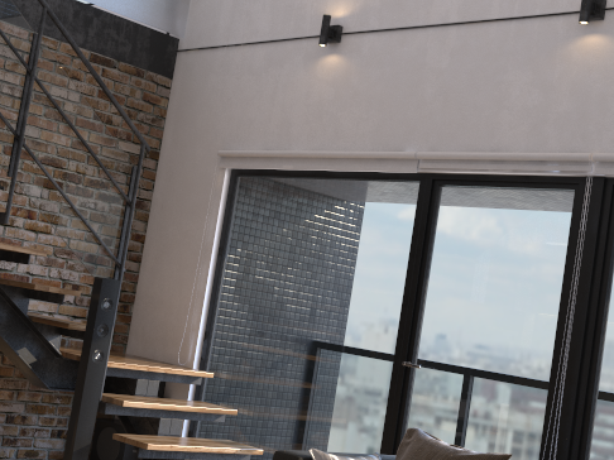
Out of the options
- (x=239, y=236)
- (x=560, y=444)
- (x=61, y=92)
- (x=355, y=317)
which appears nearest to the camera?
(x=560, y=444)

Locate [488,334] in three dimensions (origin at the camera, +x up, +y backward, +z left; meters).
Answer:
(-0.53, -5.78, -0.92)

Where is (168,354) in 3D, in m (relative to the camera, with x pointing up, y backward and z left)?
(-0.81, -7.29, 0.90)

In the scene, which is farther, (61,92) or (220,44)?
(220,44)

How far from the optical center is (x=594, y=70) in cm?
552

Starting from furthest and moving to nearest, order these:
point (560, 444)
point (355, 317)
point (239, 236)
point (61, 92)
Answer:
1. point (239, 236)
2. point (355, 317)
3. point (61, 92)
4. point (560, 444)

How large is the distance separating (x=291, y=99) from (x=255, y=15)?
727 mm

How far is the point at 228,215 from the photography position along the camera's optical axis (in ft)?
23.6

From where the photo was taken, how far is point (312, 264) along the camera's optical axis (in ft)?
21.8

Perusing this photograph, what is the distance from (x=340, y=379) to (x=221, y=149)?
1801 millimetres

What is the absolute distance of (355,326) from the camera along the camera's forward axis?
250 inches

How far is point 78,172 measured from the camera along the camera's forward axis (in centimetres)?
607

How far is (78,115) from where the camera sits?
605 cm

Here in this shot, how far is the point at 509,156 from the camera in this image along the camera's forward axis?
5710mm

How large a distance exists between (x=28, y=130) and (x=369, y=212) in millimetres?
1966

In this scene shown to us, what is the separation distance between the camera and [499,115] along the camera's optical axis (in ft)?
19.2

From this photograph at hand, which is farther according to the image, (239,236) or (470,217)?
(239,236)

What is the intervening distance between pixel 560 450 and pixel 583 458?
4.2 inches

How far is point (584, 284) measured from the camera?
5.40 m

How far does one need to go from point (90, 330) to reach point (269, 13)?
243cm

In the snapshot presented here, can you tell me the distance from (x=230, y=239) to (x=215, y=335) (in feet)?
2.03

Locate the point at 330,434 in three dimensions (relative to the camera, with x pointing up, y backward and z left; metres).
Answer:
(-1.15, -6.35, -0.13)

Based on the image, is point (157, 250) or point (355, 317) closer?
point (355, 317)
